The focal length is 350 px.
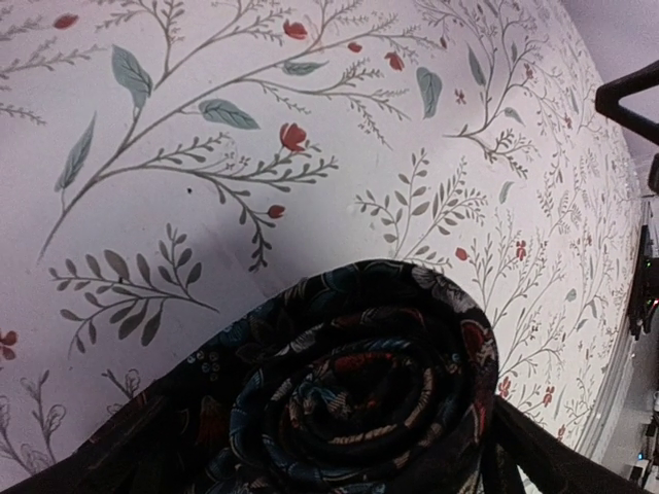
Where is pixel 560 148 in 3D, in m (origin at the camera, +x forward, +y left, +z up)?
(0.253, -0.205, 0.082)

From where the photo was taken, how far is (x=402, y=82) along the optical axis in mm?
163

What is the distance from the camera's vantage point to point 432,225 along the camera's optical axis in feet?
0.533

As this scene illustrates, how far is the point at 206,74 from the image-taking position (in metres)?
0.116

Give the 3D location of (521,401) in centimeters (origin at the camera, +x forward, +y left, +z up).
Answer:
(19.5, -13.1, -10.8)

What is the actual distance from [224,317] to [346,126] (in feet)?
0.300

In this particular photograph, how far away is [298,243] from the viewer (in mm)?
129

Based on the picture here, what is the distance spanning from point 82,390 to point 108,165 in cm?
7.4

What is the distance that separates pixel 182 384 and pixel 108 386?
2.9 centimetres

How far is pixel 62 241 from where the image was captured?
0.089 meters

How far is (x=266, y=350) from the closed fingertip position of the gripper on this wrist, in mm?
27

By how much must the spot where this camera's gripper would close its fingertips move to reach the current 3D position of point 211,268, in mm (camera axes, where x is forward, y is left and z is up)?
(19, 39, 43)

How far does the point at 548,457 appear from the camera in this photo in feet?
0.185

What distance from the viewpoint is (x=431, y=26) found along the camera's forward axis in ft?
0.599

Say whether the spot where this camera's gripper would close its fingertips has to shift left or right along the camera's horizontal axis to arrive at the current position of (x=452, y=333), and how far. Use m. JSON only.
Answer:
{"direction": "right", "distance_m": 0.033}

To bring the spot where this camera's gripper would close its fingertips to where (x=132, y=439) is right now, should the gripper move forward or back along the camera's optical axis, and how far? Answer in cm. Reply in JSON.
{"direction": "back", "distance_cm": 2.6}

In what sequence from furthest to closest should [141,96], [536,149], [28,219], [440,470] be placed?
[536,149] → [141,96] → [28,219] → [440,470]

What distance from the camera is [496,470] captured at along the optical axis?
0.077 metres

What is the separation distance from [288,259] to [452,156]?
0.107 meters

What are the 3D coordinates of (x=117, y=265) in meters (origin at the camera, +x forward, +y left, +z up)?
(0.098, 0.066, -0.007)

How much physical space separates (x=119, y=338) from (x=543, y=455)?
12.1 centimetres

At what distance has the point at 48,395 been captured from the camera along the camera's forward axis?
0.081m

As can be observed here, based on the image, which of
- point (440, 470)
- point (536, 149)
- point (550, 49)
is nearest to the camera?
point (440, 470)

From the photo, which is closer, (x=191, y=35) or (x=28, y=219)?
(x=28, y=219)

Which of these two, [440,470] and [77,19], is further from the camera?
[77,19]

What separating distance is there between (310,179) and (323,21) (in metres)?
0.081

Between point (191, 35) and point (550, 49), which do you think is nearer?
point (191, 35)
